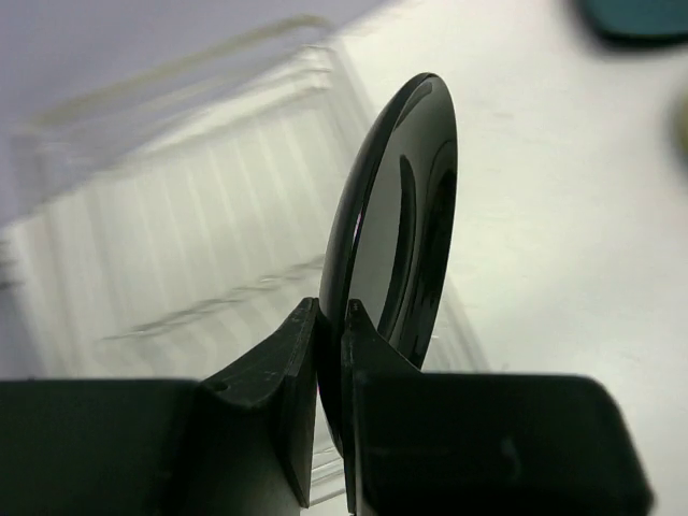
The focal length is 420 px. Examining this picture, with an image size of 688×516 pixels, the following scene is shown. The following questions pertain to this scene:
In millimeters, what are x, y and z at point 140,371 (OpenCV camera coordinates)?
(-210, 109, 424)

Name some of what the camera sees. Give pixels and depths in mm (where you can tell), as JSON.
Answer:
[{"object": "black round plate", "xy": [403, 215]}, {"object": "rack", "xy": [161, 247], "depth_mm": 453}]

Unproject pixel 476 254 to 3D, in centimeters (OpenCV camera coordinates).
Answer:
(13.4, -1.0, 43.4)

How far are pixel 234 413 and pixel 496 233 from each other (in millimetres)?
430

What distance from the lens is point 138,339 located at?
1.417 ft

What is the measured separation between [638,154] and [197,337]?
0.51 meters

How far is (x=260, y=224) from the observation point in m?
0.46

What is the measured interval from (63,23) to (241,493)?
0.45 m

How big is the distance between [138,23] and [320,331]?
400mm

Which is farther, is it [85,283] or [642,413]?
[85,283]

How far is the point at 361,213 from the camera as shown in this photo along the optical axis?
0.14m

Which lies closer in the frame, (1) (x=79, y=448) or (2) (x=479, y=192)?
(1) (x=79, y=448)

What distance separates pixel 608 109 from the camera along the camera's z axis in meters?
0.46

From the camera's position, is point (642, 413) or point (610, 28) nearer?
point (642, 413)

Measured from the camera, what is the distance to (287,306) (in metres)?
0.43

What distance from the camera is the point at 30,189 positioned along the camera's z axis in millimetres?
463

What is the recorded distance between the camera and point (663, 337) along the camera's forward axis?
1.319ft

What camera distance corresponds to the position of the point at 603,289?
0.42 metres
